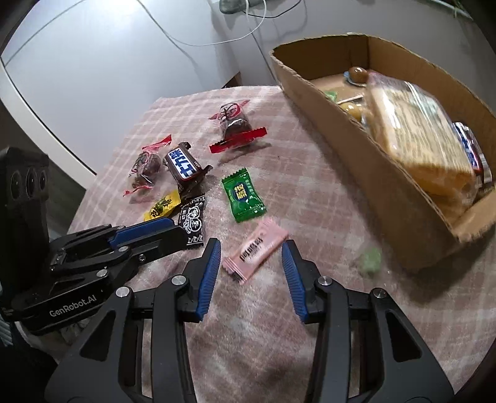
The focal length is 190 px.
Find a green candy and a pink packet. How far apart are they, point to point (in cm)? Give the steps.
Green candy: pixel (247, 206), depth ~ 14.5 cm
Pink packet: pixel (267, 235), depth ~ 12.8 cm
Difference across the image ~ 2.4 cm
Depth difference = 14.5 - 12.8 = 1.7 cm
Total distance = sqrt(difference across the image**2 + depth difference**2) = sqrt(2.4**2 + 1.7**2) = 2.9 cm
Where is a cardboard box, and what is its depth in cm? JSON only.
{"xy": [405, 234], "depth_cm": 7.3}
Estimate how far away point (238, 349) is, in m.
0.09
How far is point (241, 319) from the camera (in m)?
0.10
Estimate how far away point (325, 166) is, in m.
0.15
